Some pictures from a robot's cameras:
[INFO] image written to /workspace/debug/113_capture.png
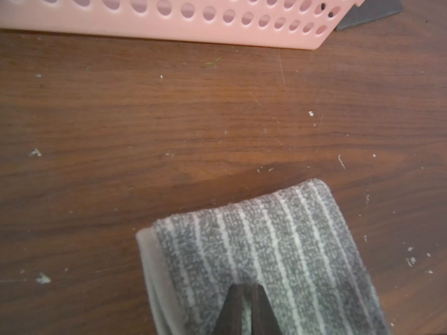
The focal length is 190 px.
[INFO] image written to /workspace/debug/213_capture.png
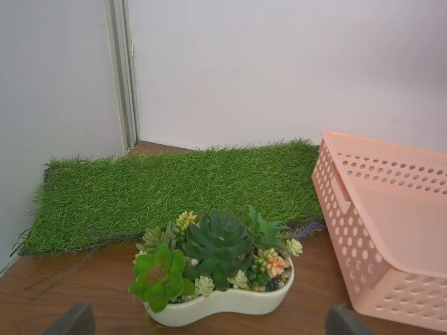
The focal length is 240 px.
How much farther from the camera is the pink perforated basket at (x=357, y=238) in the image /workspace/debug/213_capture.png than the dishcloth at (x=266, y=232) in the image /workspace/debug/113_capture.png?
0.155m
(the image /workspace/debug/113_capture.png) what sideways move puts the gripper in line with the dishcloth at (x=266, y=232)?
0.012m right
